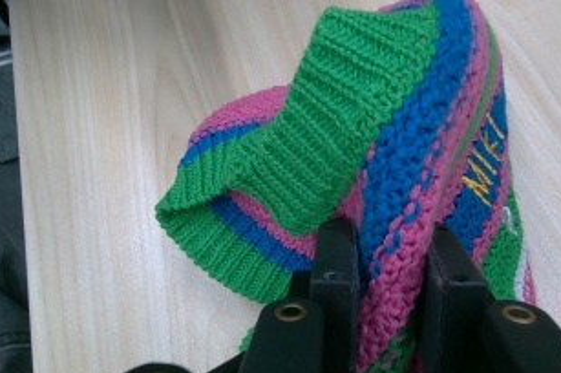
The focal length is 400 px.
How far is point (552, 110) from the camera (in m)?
0.17
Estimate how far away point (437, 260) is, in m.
0.08
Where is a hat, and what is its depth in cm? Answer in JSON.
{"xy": [370, 143], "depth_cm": 8.3}
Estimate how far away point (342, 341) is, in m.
0.07
